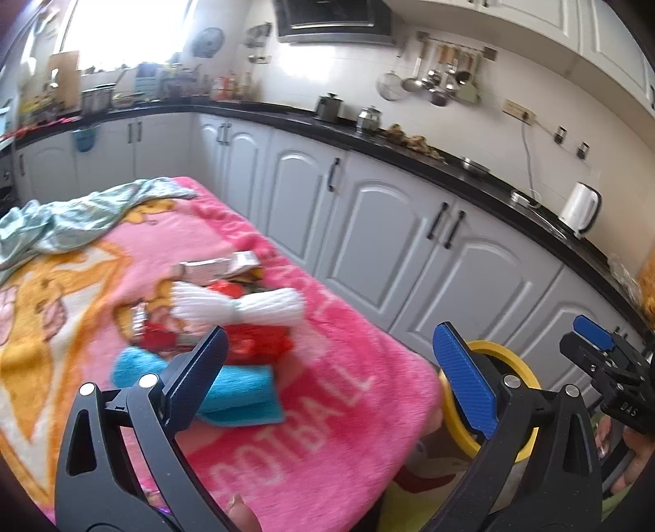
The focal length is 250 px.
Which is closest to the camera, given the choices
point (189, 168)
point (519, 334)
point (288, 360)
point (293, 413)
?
point (293, 413)

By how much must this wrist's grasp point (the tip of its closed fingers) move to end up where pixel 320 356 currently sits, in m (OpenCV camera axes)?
(-0.008, 0.079, 0.155)

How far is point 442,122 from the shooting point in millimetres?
1028

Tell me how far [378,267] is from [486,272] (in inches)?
15.08

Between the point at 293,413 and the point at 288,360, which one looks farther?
the point at 288,360

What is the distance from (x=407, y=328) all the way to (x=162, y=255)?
842 millimetres

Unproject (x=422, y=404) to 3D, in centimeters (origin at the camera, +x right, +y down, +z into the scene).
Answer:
(11.4, 17.2, 25.0)

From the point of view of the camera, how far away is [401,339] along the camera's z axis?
3.084 feet

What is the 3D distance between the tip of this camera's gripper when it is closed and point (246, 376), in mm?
125

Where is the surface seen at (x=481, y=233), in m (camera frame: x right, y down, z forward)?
(0.448, -0.080, 0.636)

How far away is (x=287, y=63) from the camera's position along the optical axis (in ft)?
4.586

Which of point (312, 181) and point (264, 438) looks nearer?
point (264, 438)

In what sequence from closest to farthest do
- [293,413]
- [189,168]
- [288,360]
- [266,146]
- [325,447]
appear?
[325,447], [293,413], [288,360], [266,146], [189,168]

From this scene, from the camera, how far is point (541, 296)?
0.556 m

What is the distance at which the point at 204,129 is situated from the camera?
4.185ft

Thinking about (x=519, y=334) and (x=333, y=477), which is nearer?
(x=333, y=477)

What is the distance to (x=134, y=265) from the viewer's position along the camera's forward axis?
1.013 feet

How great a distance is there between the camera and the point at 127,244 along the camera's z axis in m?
0.339

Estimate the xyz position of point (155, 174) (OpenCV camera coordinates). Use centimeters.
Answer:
(-112.7, -56.9, 130.5)

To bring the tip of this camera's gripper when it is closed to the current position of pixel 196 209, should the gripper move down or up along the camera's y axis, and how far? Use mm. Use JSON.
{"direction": "up", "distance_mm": 145}

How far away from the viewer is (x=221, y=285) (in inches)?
10.38

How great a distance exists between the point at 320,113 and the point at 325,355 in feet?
4.346

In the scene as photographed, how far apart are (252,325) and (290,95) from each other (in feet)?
5.780

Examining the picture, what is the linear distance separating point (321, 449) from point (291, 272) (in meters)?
0.273

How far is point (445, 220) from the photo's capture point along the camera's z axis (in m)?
0.691

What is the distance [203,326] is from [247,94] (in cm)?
205.0

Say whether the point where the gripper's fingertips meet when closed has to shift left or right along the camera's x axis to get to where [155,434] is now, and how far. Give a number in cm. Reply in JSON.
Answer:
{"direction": "left", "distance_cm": 4.5}
